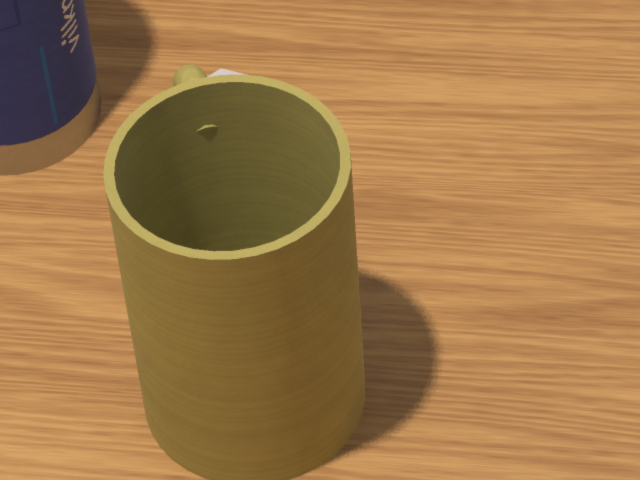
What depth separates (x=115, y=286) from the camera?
2.680 ft

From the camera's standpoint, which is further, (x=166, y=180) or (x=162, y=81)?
(x=162, y=81)

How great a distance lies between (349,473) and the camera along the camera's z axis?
0.765 m

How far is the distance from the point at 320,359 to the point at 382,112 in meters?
0.154

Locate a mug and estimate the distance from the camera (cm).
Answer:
(248,317), 70.1 cm

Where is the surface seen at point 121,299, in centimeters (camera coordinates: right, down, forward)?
(-6.4, 1.9, 81.3)

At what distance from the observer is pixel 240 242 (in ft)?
2.554

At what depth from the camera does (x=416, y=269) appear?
0.815 m

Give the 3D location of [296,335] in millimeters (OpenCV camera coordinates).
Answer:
(-7, 27, 714)

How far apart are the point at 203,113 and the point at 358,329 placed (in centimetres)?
8.0

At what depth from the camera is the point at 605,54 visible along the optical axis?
2.863ft

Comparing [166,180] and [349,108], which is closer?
[166,180]

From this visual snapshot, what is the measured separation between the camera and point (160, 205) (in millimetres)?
749

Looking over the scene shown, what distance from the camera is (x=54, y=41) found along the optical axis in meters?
0.815

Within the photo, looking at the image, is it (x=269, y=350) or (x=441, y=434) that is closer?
(x=269, y=350)

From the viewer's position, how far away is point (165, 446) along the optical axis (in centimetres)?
76.9

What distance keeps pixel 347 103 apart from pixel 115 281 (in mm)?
108

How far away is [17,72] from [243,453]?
154mm
